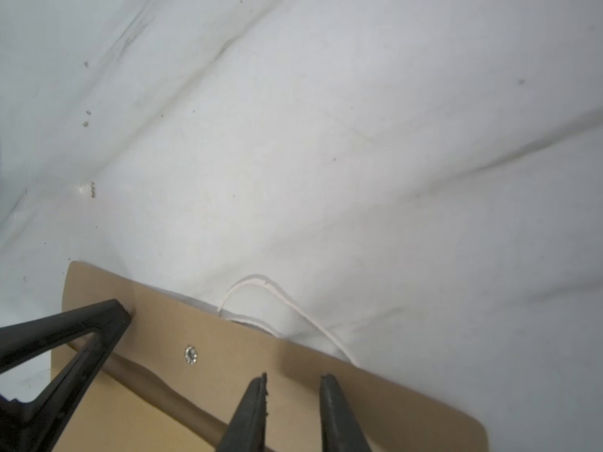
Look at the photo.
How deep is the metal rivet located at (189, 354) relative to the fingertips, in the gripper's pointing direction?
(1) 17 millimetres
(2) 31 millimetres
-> (2) 31 millimetres
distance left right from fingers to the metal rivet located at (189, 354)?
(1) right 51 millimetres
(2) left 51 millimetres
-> (2) left 51 millimetres
